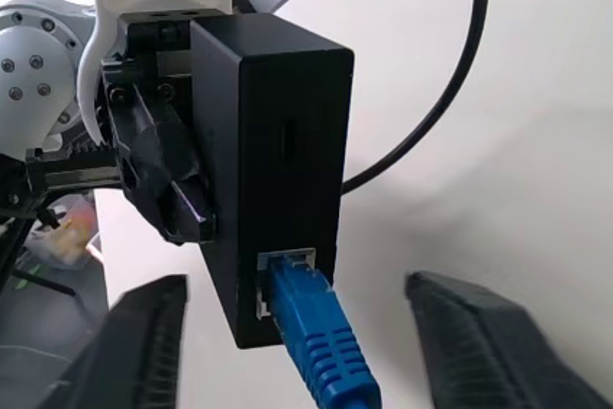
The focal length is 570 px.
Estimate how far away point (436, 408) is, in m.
0.093
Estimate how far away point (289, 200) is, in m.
0.118
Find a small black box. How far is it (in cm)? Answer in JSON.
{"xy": [270, 81], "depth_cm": 10.6}
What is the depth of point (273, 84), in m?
0.106
